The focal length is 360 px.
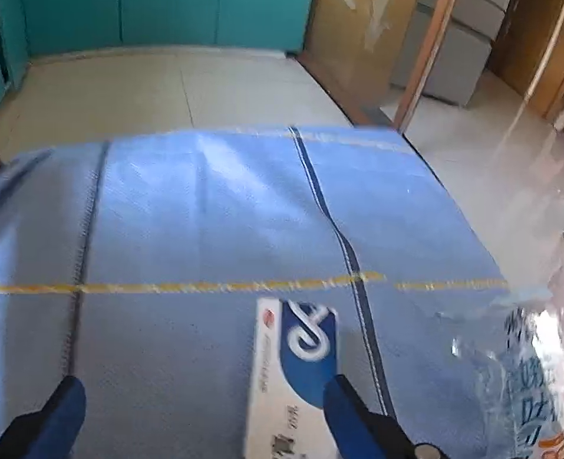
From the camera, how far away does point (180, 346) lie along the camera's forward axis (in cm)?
16.2

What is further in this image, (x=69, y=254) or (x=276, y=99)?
(x=276, y=99)

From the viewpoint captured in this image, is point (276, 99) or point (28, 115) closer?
point (28, 115)

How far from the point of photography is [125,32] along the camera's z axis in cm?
131.8

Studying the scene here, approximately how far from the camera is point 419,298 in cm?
21.7

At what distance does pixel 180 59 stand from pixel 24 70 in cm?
67.7

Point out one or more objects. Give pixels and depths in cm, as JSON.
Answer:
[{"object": "blue cloth", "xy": [194, 213], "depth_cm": 22.2}, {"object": "white-and-blue ointment box", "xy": [289, 449], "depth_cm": 13.6}]

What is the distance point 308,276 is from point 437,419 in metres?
0.11

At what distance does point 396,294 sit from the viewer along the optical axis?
0.704 feet

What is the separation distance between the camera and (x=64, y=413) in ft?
0.25

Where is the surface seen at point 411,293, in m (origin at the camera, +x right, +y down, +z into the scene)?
(0.084, 0.037, 0.218)

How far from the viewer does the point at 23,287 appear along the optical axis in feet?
0.52

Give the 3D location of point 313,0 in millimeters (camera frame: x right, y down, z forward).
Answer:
(208, -1089, 1482)

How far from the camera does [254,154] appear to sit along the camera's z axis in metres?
0.28

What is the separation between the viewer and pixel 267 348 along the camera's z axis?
165mm

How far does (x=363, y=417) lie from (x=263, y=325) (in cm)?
9.4

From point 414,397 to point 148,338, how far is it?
143 mm

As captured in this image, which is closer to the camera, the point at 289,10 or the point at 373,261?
the point at 373,261
